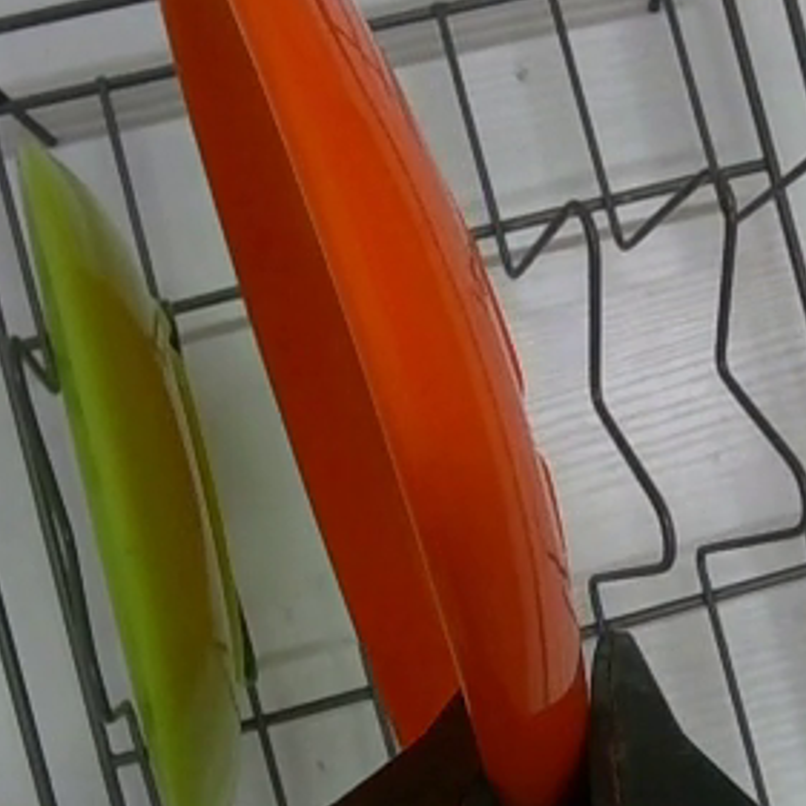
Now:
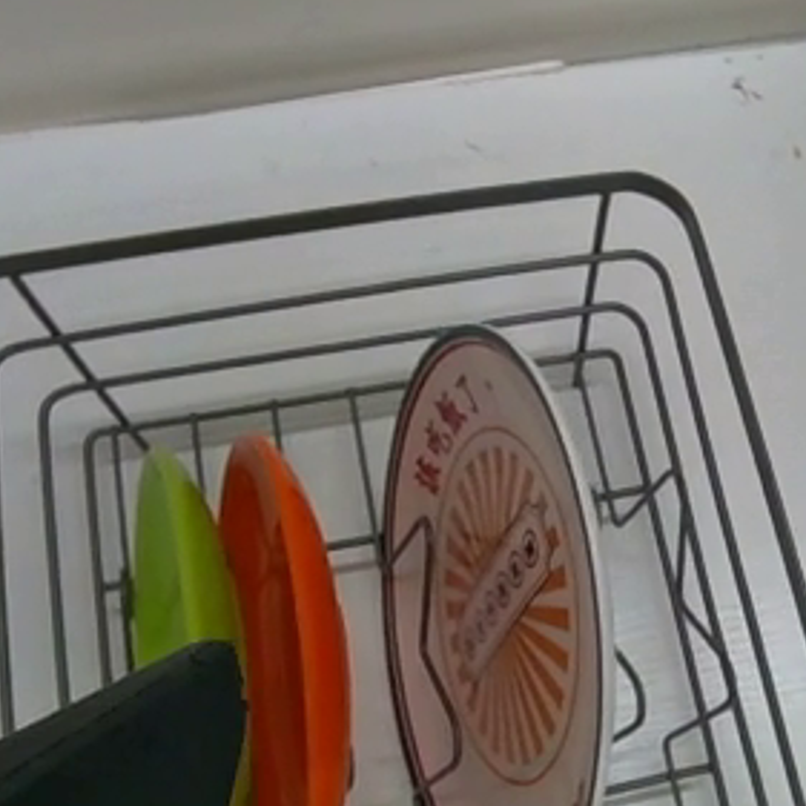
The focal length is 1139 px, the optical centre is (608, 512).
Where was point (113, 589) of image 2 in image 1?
[28, 347]
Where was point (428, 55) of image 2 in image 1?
out of view
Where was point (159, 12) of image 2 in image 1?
out of view
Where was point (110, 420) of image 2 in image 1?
out of view
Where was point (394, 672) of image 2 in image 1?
hidden
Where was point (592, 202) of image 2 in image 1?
out of view
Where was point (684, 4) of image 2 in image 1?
out of view
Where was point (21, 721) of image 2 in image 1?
out of view
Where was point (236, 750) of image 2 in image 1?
on the gripper
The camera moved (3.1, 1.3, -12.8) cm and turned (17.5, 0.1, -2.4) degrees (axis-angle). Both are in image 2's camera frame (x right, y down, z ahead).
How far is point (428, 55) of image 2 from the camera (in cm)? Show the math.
Same point in image 1: out of view, so can't triangulate
Depth by eye ≈ 51.3 cm
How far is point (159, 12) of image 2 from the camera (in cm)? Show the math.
Same point in image 1: out of view, so can't triangulate
Depth by eye ≈ 45.5 cm
